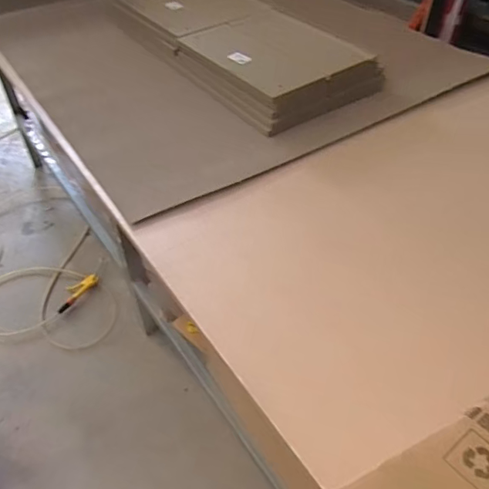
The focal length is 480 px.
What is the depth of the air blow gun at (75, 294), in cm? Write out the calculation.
Opposite edges: (56, 311), (98, 277)
Physical size ≈ 21.2 cm
Apparent size = √((98 − 56)² + (311 − 277)²) = 54 px
Depth = focal length × physical size / apparent size = 480 × 21.2 / 54 = 188.4 cm
